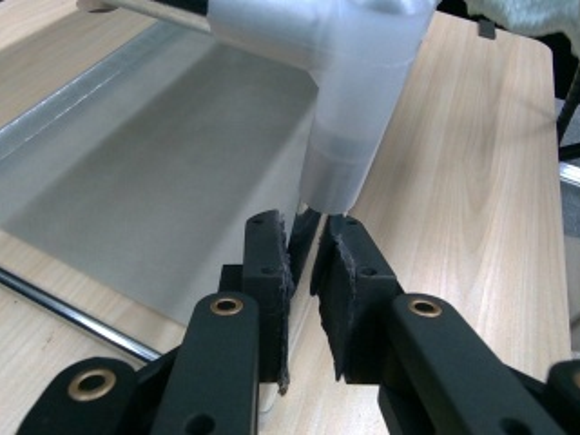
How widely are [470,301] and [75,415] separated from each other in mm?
266

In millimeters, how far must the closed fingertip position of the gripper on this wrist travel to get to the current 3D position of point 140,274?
165

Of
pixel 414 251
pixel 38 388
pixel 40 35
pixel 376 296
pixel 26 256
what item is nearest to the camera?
pixel 376 296

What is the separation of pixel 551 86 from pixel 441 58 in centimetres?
12.6

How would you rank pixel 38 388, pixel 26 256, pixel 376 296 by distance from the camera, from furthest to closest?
pixel 26 256 > pixel 38 388 > pixel 376 296

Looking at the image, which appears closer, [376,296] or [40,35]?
[376,296]

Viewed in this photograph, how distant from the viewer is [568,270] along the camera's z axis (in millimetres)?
415

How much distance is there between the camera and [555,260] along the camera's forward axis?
0.30 m

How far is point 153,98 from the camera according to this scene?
35.0 cm

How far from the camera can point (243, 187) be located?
0.30 meters

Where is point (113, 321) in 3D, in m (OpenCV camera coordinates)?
(-0.103, 0.061, 0.223)

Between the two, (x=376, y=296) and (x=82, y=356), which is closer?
(x=376, y=296)

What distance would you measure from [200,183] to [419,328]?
0.25 m

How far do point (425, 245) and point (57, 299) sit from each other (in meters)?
0.25

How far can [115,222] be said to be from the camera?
0.867 ft

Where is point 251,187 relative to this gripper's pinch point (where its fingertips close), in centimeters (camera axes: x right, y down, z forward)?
(-3.3, -3.0, 18.8)

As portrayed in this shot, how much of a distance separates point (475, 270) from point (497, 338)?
4.9 centimetres

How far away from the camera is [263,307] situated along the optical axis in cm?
7.8

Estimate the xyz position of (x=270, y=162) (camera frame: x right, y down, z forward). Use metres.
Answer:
(-0.016, -0.045, 0.322)

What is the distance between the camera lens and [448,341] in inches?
2.50

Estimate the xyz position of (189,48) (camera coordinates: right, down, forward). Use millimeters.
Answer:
(-106, -178, 406)

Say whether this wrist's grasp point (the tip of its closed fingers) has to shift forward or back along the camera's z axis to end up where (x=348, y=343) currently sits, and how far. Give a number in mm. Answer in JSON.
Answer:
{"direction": "back", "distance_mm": 35}

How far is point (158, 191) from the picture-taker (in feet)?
0.94

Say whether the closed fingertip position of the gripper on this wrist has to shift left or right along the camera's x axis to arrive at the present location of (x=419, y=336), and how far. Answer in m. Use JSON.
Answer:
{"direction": "right", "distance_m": 0.018}

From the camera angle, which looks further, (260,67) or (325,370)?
(260,67)

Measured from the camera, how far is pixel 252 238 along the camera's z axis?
9.3 centimetres

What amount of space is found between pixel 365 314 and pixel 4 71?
0.41 m
